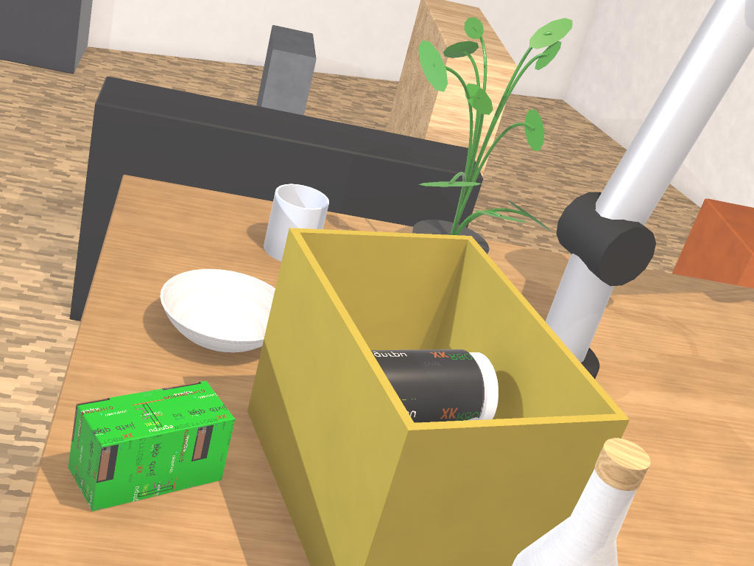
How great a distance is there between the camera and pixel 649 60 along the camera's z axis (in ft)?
14.85

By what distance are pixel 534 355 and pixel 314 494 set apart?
23.5cm

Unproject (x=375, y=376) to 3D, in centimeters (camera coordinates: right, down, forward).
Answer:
(-0.1, 7.3, 79.1)

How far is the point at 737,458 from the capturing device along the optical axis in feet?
4.03

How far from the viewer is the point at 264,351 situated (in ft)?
3.37

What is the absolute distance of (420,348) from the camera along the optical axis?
1.10 meters

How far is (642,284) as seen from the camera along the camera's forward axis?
1590mm

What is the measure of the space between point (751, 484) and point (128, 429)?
0.72 m

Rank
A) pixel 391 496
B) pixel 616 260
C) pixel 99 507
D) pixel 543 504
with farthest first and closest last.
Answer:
1. pixel 616 260
2. pixel 99 507
3. pixel 543 504
4. pixel 391 496

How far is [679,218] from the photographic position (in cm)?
406.1

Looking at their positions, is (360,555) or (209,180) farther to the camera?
(209,180)

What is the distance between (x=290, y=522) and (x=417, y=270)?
11.07 inches

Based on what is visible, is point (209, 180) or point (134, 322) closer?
point (134, 322)

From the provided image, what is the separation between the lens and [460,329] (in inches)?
41.59

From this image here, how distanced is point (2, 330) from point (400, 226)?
3.988ft

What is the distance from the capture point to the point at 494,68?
2429mm

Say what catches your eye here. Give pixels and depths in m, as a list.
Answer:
- mug [293,215]: 1.338 m

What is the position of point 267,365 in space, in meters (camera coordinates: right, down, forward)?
(-0.109, 0.082, 1.019)
